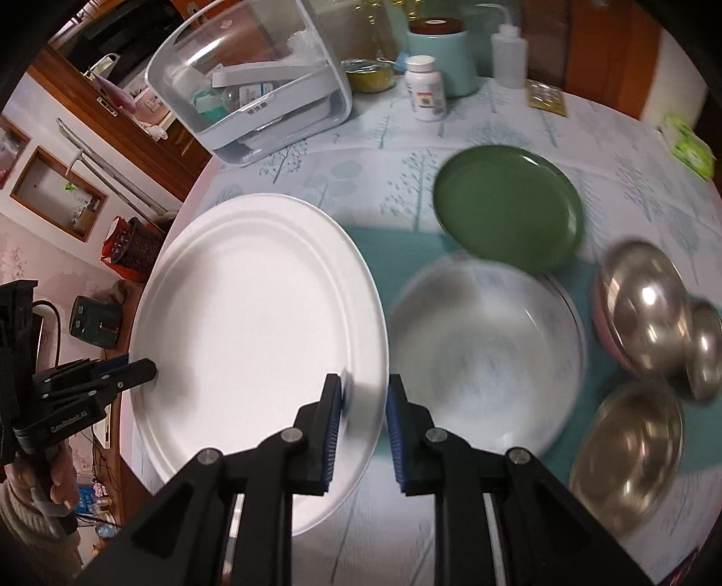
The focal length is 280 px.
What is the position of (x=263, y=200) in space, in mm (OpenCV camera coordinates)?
(-64, -71, 160)

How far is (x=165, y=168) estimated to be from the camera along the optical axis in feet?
2.882

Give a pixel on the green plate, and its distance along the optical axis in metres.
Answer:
(508, 208), 0.257 metres

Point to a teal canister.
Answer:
[440, 54]

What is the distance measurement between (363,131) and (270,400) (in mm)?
391

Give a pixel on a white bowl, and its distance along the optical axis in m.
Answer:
[488,361], 0.228 m

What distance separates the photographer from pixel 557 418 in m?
0.192

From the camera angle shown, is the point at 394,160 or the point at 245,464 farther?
the point at 394,160

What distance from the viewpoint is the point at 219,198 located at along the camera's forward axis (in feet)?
1.367

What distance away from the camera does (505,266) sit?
22.3 cm

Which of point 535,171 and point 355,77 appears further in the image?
point 355,77

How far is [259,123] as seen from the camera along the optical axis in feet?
1.062

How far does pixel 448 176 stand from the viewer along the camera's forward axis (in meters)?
0.276

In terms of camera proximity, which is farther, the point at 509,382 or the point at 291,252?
the point at 509,382

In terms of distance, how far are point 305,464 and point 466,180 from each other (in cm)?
31.3

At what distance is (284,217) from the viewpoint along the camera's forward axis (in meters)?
0.152

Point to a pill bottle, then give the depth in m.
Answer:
(427, 88), 0.272 m

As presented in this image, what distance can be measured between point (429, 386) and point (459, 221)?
0.557 ft

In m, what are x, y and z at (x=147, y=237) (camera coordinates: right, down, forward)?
(-1.069, -0.362, 1.035)

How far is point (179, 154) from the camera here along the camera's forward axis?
3.047 feet

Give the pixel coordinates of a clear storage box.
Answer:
(253, 90)

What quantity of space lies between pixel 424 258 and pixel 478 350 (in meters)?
0.106
